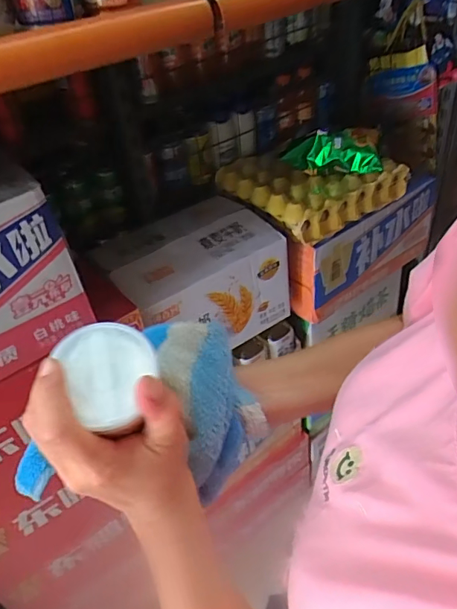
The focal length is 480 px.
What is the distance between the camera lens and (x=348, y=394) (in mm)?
358

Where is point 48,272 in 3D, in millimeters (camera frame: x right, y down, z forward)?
(-230, -41, 607)

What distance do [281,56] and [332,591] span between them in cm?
105.8

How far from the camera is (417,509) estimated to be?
0.229m

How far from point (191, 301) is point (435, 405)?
58.7cm

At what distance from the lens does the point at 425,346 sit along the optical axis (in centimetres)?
30.1

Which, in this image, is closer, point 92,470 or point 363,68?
point 92,470

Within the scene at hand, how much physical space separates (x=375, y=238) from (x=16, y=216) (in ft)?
2.530

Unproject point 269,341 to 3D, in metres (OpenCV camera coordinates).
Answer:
(0.090, 0.080, 1.039)

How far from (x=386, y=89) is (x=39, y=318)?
0.925 metres

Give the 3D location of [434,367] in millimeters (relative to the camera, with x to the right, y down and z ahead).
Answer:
(123, 38, 285)

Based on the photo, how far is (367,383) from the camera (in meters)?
0.342

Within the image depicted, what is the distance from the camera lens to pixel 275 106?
43.90 inches

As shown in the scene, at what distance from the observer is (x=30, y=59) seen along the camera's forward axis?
43.6 centimetres

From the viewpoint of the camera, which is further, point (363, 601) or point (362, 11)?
point (362, 11)

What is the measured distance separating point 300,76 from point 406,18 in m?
0.256

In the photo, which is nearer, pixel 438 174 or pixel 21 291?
pixel 21 291

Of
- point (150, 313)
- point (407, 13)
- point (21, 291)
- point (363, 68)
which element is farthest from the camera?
point (363, 68)

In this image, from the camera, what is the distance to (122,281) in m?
0.806

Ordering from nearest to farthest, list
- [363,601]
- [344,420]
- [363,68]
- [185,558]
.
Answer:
[363,601] < [185,558] < [344,420] < [363,68]

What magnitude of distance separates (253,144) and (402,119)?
36.6 centimetres

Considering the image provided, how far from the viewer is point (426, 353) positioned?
29.7 cm

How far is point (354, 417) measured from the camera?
0.332 m
